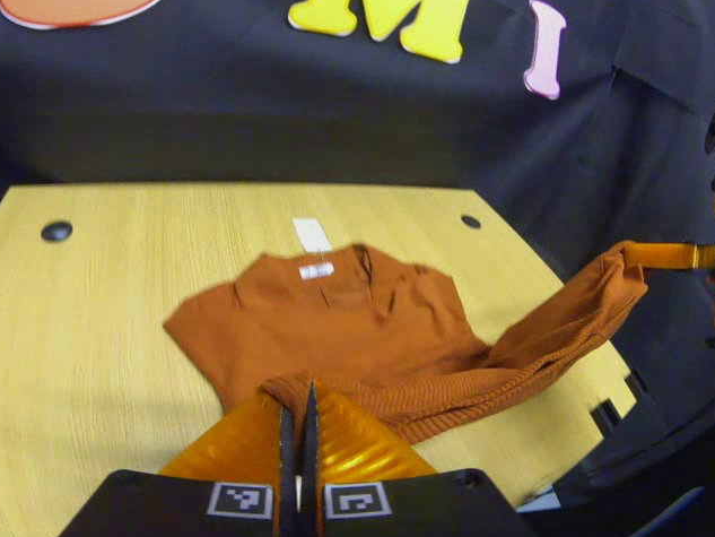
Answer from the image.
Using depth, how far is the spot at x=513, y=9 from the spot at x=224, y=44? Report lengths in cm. approx. 56.7 centimeters
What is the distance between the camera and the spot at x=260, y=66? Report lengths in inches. approx. 17.7 inches
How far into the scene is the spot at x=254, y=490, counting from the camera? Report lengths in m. approx. 0.066 meters
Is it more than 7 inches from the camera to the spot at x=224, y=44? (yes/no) yes
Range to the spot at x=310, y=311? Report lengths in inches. approx. 18.0 inches
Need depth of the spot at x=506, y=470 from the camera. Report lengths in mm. approx. 354 millimeters
